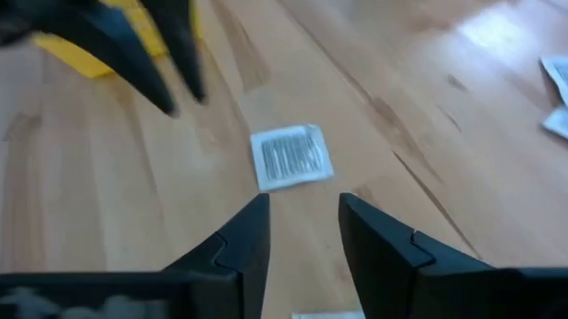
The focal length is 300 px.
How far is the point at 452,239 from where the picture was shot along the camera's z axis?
18.8 cm

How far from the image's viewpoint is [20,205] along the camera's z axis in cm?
24.1

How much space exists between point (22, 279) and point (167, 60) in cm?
31.3

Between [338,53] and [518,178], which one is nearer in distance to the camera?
[518,178]

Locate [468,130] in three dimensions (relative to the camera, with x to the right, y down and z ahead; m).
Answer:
(0.139, -0.022, 0.227)

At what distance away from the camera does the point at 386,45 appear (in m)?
0.283

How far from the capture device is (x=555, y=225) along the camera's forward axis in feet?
0.609

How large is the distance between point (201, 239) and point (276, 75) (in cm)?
16.0

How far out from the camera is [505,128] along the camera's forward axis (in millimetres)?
224

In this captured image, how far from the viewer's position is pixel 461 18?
0.949ft

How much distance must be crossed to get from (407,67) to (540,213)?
14.9 centimetres

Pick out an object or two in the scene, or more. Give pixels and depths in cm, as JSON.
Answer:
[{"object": "packet", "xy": [291, 157], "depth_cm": 23.3}]

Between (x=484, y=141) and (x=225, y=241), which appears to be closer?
(x=225, y=241)

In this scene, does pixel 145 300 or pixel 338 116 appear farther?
pixel 338 116

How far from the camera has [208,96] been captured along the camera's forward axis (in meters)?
0.278

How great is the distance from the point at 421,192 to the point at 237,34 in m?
0.239

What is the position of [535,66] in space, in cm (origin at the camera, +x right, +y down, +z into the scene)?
(20.8, -7.7, 24.9)

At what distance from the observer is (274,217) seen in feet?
0.690
